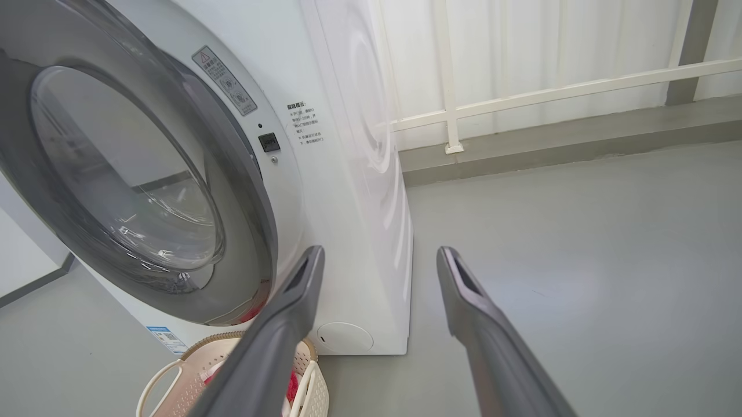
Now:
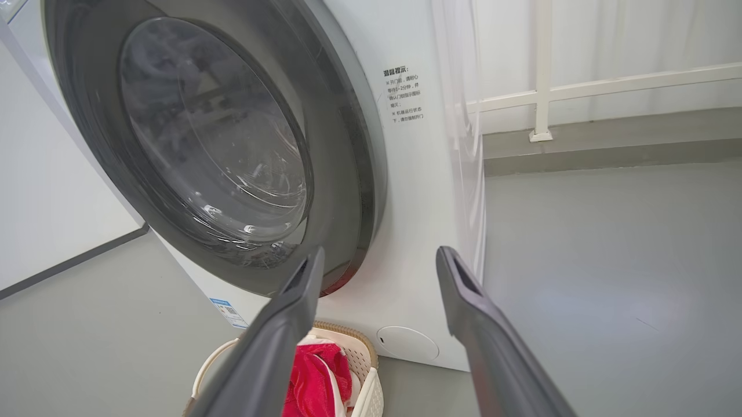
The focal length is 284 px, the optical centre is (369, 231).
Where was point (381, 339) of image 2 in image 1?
[322, 338]
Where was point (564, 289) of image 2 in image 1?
[477, 275]
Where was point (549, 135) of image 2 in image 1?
[461, 147]
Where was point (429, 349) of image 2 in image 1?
[365, 340]
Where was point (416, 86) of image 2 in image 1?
[314, 116]
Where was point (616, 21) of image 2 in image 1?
[503, 49]
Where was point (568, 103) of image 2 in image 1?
[475, 119]
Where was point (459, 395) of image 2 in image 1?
[396, 378]
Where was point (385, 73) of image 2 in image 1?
[288, 107]
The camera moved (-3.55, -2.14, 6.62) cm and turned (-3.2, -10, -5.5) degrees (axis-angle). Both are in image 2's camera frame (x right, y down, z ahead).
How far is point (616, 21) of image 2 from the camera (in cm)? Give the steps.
Same point in image 1: (503, 49)
Lens distortion: too large to triangulate
Depth ≈ 87.2 cm
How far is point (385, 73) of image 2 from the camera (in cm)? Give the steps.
Same point in image 1: (288, 107)
Lens distortion: small
Corrected for the turn = (288, 107) rotated by (3.2, 10, 5.5) degrees = (351, 87)
Parallax in x = 351 - 385 = -34 px
Pixels from centre = 351 - 369 = -18 px
Depth = (focal length × move right - pixels from centre × move ahead) / parallax = (284 × (-3.55) - (-18) × 6.62) / (-34) = (-1008.2 - (-119.16)) / (-34) = -889.04 / (-34) = 26.1 cm
